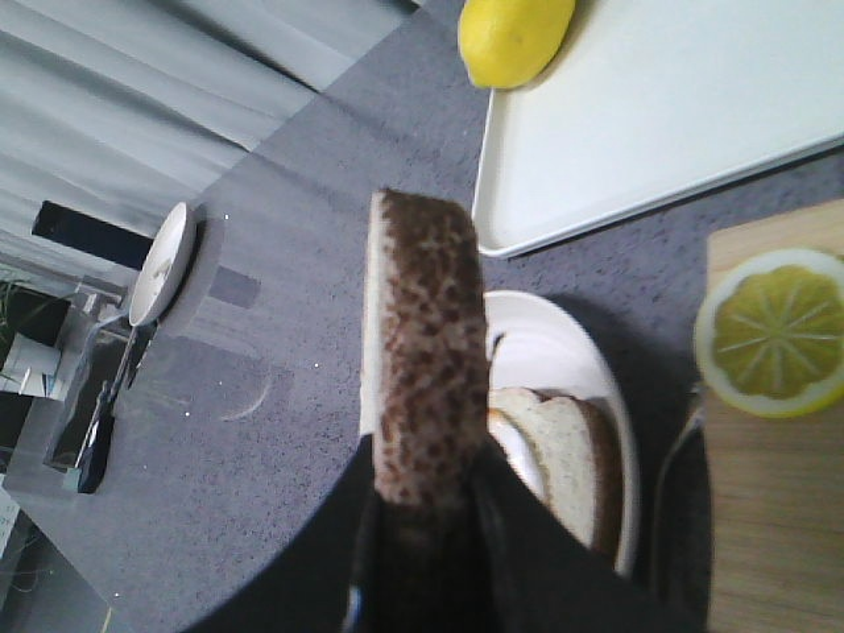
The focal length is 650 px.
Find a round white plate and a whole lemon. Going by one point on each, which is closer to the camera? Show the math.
Round white plate: pixel (580, 363), depth ≈ 27.2 cm
Whole lemon: pixel (512, 36), depth ≈ 38.2 cm
Comparison: 27.2 < 38.2
Closer to the camera: round white plate
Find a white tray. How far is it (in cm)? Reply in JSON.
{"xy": [658, 120], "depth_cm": 31.3}
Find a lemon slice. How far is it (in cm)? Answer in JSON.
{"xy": [772, 334], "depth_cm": 21.1}
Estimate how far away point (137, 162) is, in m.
1.034
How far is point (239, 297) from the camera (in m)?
0.718
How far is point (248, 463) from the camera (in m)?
0.537
